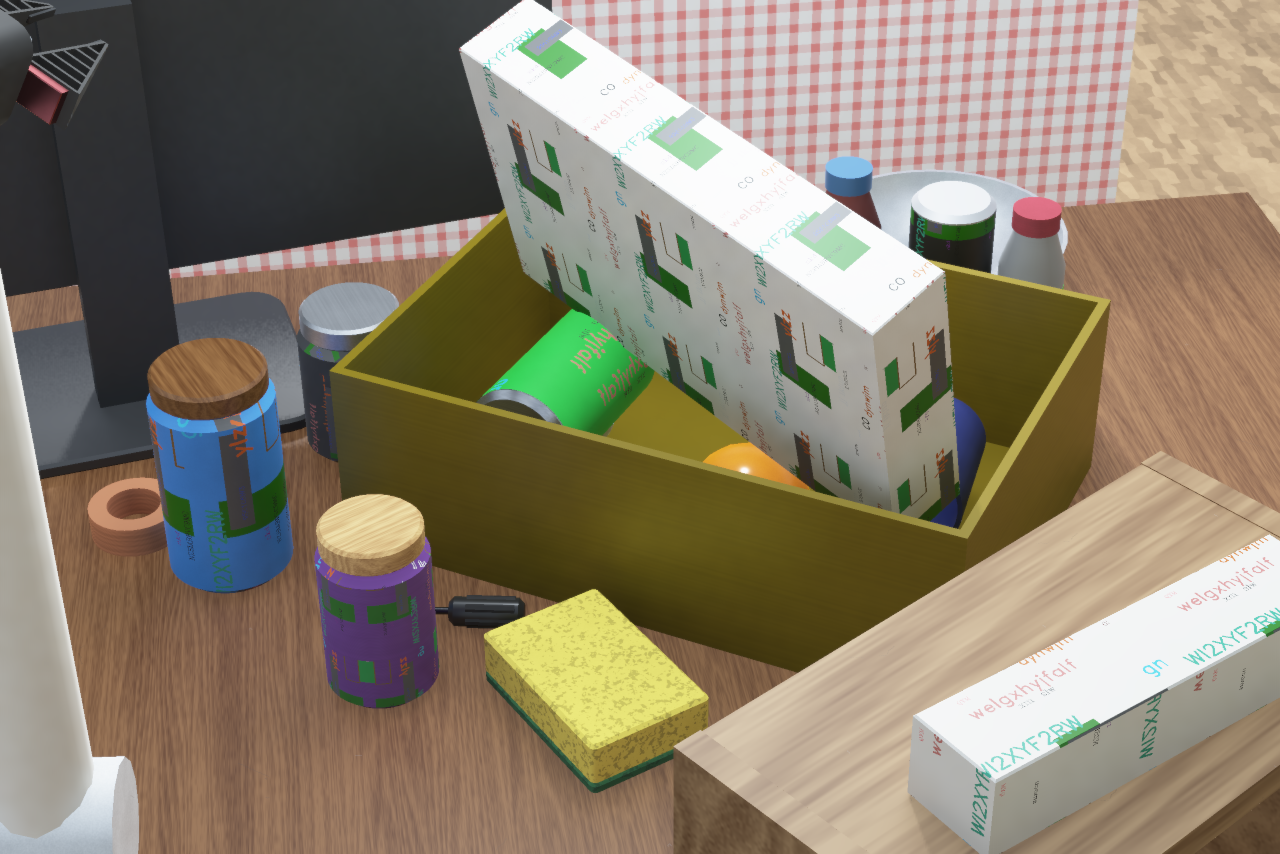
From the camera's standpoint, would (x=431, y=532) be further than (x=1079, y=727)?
Yes

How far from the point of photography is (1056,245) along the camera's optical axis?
1.471 metres

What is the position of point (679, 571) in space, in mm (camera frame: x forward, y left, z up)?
(1298, -22, -80)

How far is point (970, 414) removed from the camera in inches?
55.09

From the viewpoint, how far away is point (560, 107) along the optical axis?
4.101 ft

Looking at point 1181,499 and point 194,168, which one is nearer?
point 1181,499

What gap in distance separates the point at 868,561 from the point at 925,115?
86.1 cm

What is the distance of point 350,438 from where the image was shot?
135.7cm

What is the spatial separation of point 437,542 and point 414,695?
0.410 feet

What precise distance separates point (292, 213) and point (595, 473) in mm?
337

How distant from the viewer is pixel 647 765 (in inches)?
48.45

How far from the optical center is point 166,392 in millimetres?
1290

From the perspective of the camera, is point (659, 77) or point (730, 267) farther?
point (659, 77)

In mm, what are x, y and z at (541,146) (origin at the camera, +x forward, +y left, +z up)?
(1290, 54, 154)

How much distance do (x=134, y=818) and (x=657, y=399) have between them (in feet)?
1.797

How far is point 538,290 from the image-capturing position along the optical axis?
5.104ft

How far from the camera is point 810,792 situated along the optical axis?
84.7 cm

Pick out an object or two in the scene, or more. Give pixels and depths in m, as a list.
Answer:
- screwdriver (483,610): 1.322 m
